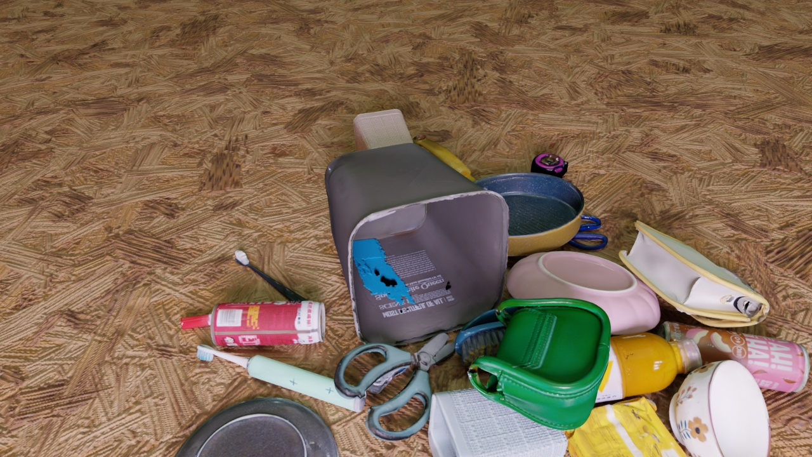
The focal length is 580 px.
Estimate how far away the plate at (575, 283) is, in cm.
73.7
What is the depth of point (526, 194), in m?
0.891
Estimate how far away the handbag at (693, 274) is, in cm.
73.8
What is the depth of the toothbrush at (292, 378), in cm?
68.1
